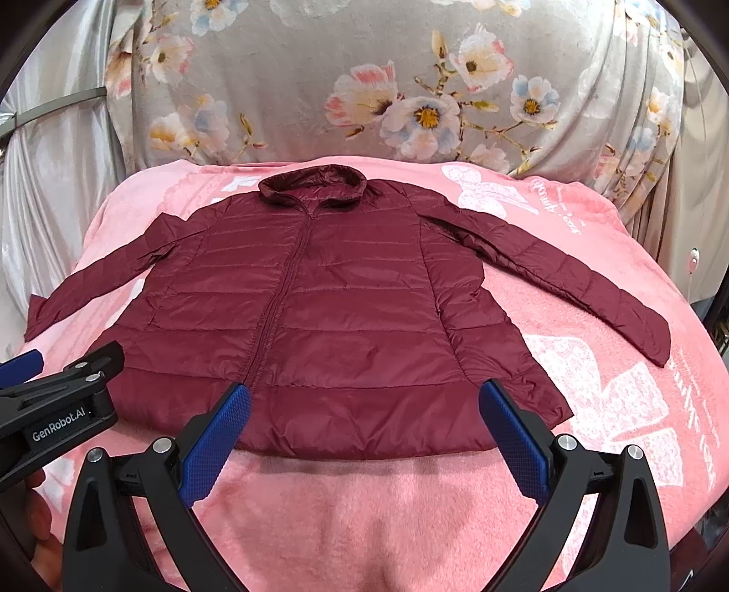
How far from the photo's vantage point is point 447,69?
19.12 inches

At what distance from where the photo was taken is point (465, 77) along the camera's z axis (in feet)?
1.630

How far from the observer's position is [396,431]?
0.180 metres

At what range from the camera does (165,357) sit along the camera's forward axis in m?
0.228

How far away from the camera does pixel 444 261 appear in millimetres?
362

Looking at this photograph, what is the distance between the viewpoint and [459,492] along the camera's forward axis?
16.6 centimetres

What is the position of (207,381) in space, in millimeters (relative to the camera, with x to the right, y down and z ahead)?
(-136, 65, 208)

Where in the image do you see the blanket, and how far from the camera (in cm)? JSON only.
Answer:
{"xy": [364, 523], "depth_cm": 15.3}

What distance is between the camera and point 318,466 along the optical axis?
0.603 feet

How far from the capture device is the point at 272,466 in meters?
0.180

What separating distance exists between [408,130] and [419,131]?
31mm

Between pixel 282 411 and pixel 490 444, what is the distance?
0.154 metres

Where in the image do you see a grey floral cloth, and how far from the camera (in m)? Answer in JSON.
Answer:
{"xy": [410, 91], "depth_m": 0.542}

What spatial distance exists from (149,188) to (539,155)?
1.085m

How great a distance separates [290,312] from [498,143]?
74.3 cm

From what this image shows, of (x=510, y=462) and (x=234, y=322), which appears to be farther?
(x=234, y=322)

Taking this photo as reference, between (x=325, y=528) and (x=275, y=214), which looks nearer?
(x=325, y=528)

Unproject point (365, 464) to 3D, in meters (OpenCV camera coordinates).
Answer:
(-0.001, 0.117, 0.185)

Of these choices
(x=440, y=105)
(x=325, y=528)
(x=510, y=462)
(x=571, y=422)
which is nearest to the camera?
(x=510, y=462)
